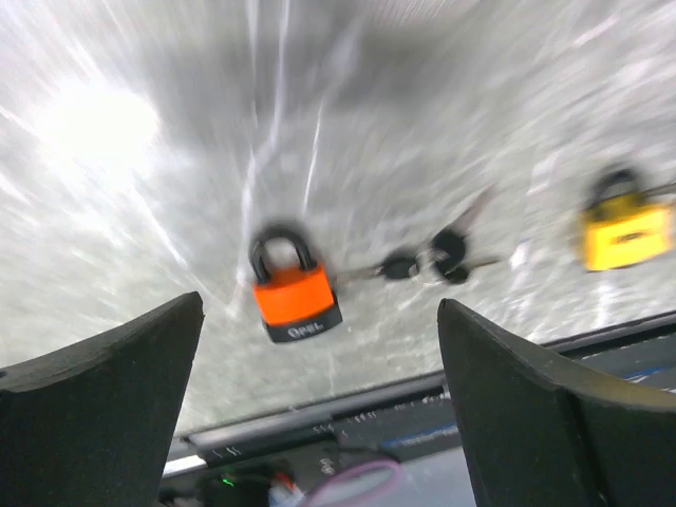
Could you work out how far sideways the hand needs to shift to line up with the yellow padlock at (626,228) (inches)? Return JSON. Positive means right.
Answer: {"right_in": 7.2}
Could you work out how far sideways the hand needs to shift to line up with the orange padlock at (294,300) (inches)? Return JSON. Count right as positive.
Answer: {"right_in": -0.7}
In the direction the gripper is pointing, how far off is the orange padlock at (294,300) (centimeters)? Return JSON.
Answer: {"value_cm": 4.8}
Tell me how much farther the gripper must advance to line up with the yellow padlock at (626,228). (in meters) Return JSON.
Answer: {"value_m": 0.094}
